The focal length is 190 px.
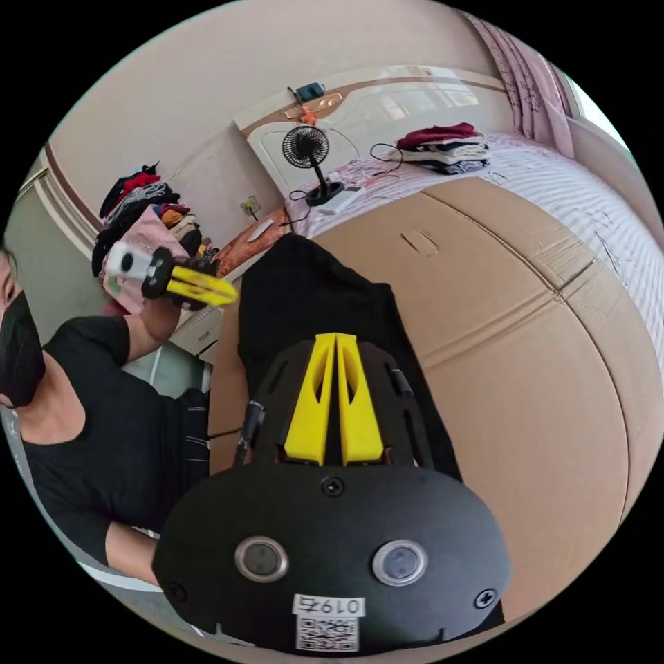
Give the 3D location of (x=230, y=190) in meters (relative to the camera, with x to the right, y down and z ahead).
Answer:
(-0.774, -1.068, 1.084)

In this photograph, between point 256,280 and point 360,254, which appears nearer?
point 360,254

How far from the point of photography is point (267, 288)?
0.543 meters

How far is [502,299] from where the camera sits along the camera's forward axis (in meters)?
0.279

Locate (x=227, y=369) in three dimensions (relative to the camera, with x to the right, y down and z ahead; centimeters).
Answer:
(-30.6, 10.1, 49.9)

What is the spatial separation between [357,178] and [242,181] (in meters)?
0.864

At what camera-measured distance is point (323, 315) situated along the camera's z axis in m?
0.407

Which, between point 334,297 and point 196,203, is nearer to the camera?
point 334,297

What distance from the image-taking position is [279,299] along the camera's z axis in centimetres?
49.3

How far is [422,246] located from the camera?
42.6 centimetres

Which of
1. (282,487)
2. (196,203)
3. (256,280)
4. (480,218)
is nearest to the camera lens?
(282,487)

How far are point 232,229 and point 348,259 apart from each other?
4.442ft

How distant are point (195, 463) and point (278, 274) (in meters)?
0.568

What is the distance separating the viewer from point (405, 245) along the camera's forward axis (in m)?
0.452

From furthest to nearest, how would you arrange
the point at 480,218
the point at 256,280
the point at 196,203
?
the point at 196,203, the point at 256,280, the point at 480,218

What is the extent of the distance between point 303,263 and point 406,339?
0.362 metres

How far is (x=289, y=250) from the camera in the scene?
574mm

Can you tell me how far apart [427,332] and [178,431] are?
24.13 inches

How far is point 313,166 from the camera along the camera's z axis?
73.5 cm

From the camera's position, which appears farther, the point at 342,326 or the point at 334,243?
the point at 334,243

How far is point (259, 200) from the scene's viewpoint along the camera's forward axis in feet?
3.940

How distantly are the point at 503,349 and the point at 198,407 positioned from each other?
73.7 cm

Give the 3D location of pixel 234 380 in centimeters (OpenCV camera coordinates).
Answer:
(-26.5, 12.1, 46.3)
